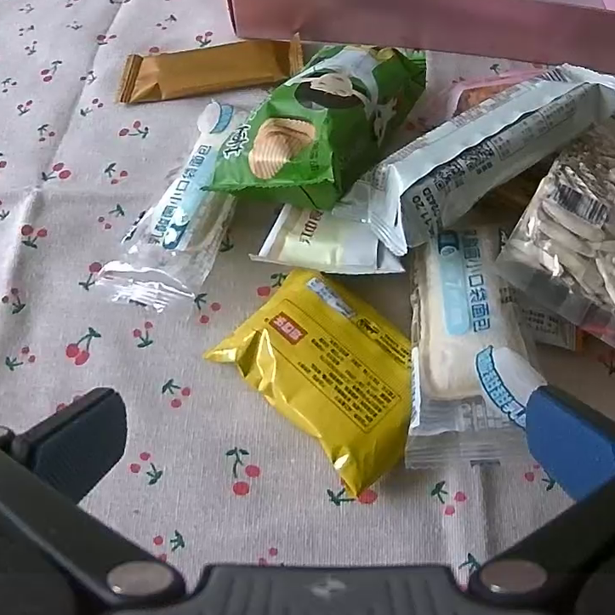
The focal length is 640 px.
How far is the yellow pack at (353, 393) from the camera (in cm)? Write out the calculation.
True size ≈ 7.6 cm
Edge pixels: (262, 306), (405, 443)
Size in the image = √((405 - 262)² + (443 - 306)²) = 198 px
Depth = focal length × true size / size in the image = 640 × 7.6 / 198 = 24.6 cm
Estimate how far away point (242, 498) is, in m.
0.221
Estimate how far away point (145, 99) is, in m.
0.338
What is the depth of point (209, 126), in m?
0.304
